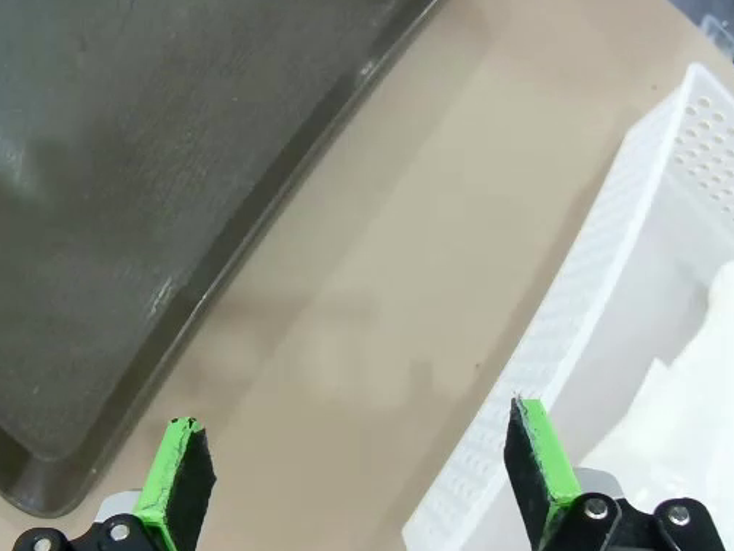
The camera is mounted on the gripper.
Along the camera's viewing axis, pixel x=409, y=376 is 248 mm out.
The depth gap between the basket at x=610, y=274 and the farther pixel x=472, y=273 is 66 mm.
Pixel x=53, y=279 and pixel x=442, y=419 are 201 mm apart.
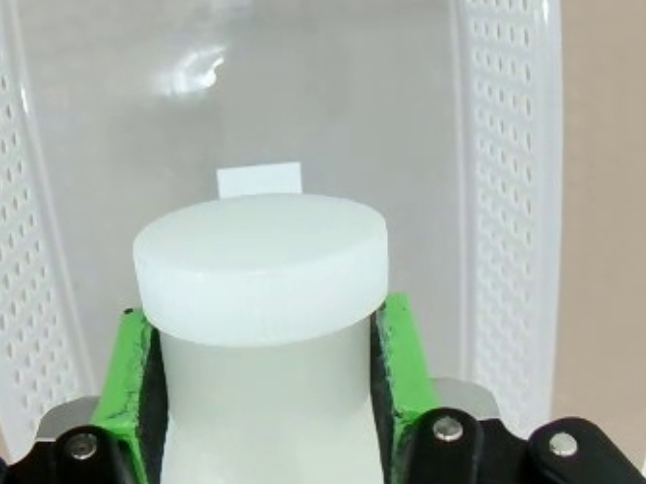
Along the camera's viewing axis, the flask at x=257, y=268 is 127 mm out.
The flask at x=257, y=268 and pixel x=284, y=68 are 169 mm apart.
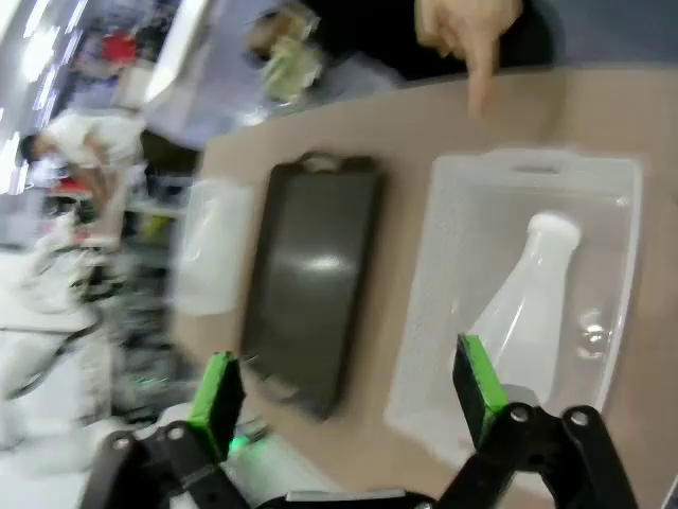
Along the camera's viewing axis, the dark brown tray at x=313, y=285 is 613 mm out.
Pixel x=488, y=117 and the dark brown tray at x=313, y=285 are 365 mm apart.
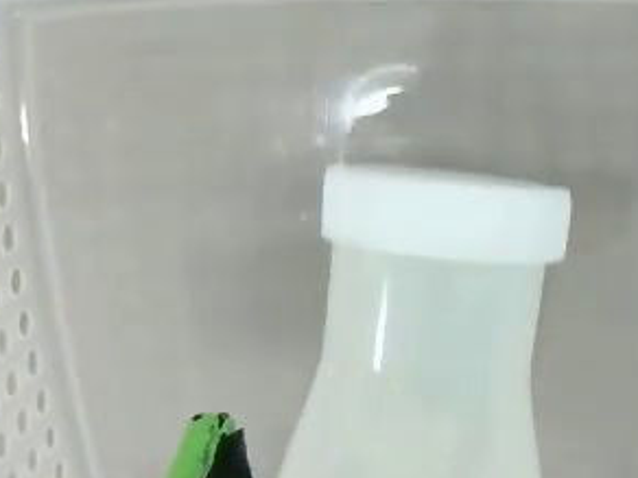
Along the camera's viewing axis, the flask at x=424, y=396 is 143 mm out.
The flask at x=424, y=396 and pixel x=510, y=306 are 23 mm apart.
